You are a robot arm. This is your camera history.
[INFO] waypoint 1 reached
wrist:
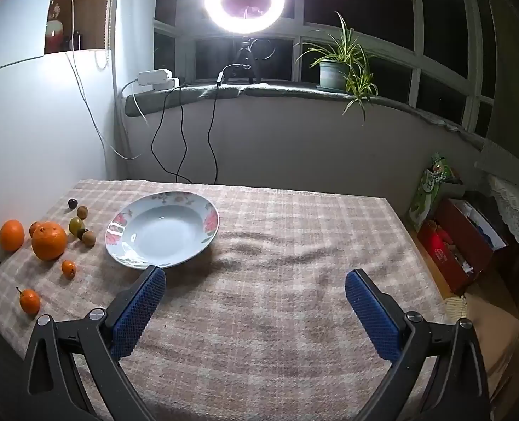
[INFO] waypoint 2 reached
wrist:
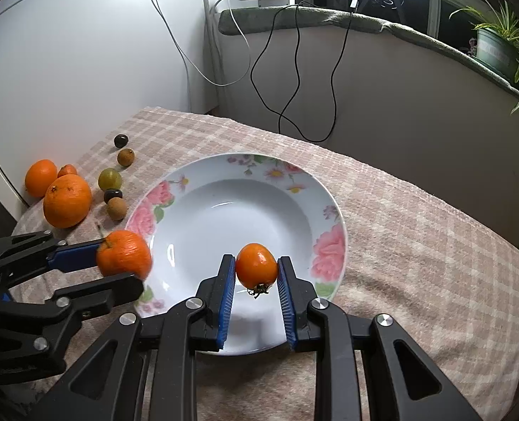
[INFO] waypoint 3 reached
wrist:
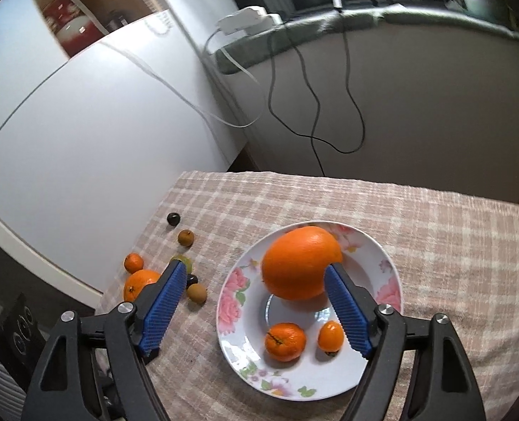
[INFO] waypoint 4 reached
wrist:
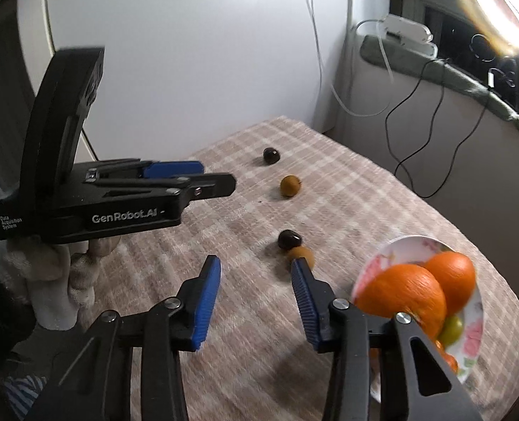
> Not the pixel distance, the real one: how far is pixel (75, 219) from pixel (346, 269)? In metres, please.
About 0.223 m.
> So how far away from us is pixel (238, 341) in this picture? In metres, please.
About 0.160 m.
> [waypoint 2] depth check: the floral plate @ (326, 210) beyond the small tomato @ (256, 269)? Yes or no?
Yes.
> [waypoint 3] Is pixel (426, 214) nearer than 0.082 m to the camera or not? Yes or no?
No.
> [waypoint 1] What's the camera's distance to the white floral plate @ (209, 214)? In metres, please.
About 0.324 m.
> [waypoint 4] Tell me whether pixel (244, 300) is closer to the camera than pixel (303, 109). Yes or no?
Yes.
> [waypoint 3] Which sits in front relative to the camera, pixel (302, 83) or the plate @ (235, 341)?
The plate @ (235, 341).
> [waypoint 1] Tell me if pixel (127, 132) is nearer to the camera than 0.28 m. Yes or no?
No.
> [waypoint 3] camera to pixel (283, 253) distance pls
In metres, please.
About 0.180 m.
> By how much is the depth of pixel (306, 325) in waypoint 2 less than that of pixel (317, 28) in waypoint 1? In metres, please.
0.877 m.
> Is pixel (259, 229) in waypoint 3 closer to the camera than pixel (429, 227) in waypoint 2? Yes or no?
No.
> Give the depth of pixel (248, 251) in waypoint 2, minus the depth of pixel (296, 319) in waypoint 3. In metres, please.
-0.080 m.
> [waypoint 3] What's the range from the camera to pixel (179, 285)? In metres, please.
About 0.102 m.
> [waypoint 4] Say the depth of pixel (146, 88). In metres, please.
About 0.237 m.
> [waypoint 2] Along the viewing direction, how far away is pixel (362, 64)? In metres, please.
About 0.348 m.
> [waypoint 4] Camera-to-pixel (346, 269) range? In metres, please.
About 0.203 m.
